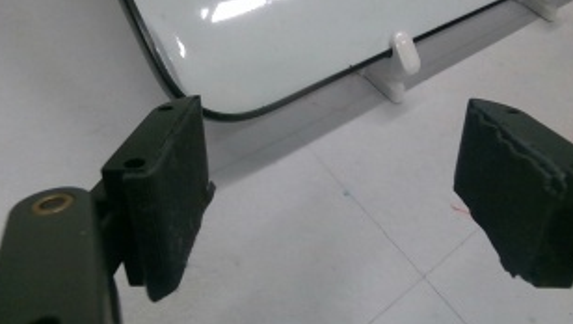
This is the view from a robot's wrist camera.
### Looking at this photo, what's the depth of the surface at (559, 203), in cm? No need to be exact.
7 cm

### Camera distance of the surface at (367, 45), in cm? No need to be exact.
20 cm

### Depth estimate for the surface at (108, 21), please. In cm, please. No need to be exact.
24 cm

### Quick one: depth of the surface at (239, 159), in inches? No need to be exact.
8 in

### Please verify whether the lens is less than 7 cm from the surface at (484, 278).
no

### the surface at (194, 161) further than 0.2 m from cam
no

